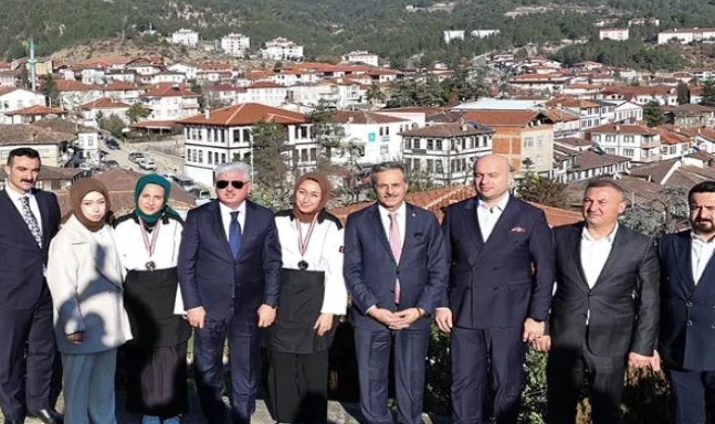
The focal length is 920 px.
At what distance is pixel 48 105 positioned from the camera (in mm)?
70499

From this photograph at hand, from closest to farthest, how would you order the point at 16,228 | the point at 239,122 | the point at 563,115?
the point at 16,228 < the point at 239,122 < the point at 563,115

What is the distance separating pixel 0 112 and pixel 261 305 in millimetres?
65132

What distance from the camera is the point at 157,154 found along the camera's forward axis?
54844 millimetres

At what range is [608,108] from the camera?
79.0m

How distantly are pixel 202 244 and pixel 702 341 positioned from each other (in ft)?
7.30

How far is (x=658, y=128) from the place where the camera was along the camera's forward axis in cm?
6253

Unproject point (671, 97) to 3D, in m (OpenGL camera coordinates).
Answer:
(26.35, 9.65, -84.04)

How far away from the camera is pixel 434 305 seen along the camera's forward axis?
4416 millimetres

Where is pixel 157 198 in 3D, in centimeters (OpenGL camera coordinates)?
(-95, 7, -431)

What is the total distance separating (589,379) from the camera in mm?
4473

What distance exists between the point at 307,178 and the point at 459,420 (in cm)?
138

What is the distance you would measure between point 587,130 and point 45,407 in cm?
6505

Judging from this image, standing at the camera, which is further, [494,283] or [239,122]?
[239,122]

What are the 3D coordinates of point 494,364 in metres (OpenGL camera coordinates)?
(0.64, -0.73, -4.49)

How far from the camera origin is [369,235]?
4.42 m

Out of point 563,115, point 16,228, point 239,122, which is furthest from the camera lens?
point 563,115

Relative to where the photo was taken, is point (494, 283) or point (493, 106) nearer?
point (494, 283)

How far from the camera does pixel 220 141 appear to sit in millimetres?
47590

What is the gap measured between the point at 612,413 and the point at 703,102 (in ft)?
274

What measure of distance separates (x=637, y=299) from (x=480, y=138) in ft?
151

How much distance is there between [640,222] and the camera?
76.4 ft
